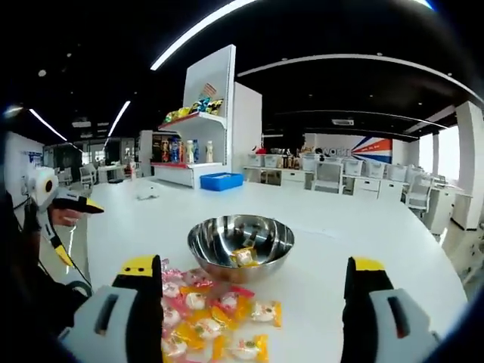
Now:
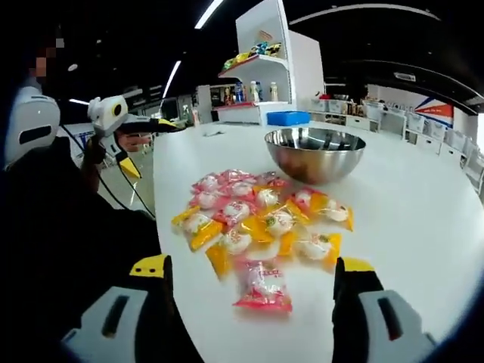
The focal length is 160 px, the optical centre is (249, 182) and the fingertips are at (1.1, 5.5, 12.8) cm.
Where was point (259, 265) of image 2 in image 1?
out of view
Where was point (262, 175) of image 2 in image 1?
[188, 273]
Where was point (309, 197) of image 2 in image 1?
[235, 301]
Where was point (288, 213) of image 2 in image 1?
[215, 321]
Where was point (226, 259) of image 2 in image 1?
out of view
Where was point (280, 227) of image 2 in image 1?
[210, 334]
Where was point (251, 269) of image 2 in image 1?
out of view
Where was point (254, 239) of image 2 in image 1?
[189, 345]
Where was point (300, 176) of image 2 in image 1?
[225, 279]
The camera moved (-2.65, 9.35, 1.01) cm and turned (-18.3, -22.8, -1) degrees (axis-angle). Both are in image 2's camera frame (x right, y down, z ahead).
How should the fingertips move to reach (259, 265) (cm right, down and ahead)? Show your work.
In image 1: out of view, so can't triangulate
Depth by eye: about 13.7 cm
Right of the camera: about 0.9 cm
Down from the camera: about 8.0 cm
Offset = (right, down, depth) - fingertips = (0.9, 8.0, 13.7) - (1.1, 5.5, 12.8) = (-0.2, 2.5, 0.9) cm
Between the fingers? no
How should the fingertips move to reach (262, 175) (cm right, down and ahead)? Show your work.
In image 1: (188, 273)
Lens distortion: too large to triangulate
Depth by eye: about 31.0 cm
Right of the camera: about 2.7 cm
Down from the camera: about -1.2 cm
Offset = (right, down, depth) - fingertips = (2.7, -1.2, 31.0) - (1.1, 5.5, 12.8) = (1.6, -6.7, 18.2) cm
Between the fingers? no
